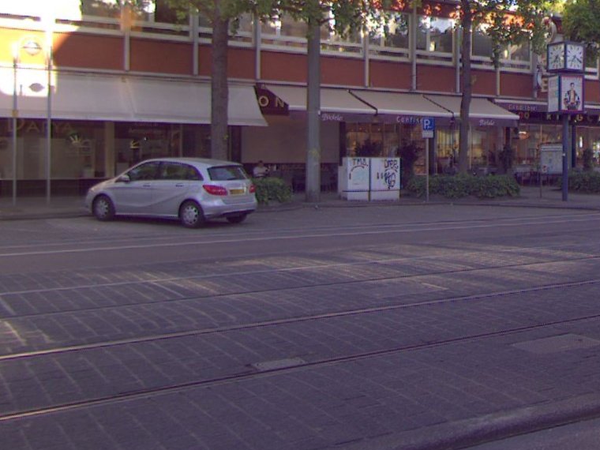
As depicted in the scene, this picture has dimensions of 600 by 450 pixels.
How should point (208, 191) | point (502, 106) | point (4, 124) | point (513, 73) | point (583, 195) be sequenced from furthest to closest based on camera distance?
point (513, 73), point (502, 106), point (4, 124), point (583, 195), point (208, 191)

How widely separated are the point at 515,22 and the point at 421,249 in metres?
19.5

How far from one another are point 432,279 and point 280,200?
1538cm

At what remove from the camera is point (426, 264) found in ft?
32.0

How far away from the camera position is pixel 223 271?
9434mm

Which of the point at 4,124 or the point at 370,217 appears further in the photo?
the point at 4,124

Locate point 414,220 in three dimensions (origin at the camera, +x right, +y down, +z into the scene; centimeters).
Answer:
(271, -8, 1842)

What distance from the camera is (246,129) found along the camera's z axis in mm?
31044

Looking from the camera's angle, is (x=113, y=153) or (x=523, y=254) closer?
(x=523, y=254)

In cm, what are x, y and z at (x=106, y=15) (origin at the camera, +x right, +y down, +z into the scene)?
(-615, -660, 2682)

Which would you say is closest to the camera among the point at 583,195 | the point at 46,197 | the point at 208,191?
the point at 208,191

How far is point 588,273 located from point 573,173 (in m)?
23.8

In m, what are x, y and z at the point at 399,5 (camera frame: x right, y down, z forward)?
(4.06, -8.68, 31.48)

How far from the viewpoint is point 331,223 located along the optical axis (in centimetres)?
1824

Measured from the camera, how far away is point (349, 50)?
30614 mm

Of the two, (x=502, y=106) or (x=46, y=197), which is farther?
(x=502, y=106)

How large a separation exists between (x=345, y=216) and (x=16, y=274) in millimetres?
10924

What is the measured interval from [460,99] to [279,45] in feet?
22.9

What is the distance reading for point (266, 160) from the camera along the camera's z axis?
30.2 metres

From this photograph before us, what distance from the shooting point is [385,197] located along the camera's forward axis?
83.3 ft

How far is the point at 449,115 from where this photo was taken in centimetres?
3513

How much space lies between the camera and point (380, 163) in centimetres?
2674

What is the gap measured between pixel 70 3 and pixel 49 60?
1902 mm
